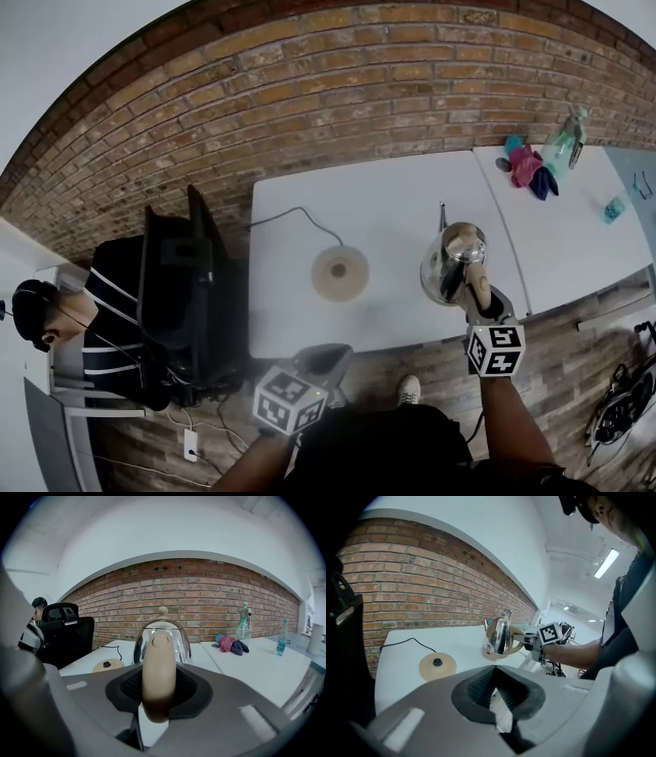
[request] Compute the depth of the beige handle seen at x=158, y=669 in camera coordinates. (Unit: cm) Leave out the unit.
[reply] 6.9
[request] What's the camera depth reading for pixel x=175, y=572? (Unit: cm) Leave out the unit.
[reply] 55.7
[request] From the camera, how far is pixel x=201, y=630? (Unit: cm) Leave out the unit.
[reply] 58.7
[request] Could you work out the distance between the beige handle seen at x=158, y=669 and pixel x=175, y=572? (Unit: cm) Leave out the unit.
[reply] 68.2
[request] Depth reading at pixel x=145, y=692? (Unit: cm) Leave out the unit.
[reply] 6.6
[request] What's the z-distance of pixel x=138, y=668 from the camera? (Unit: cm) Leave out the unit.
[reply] 8.2
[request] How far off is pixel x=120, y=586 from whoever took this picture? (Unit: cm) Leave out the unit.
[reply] 64.8
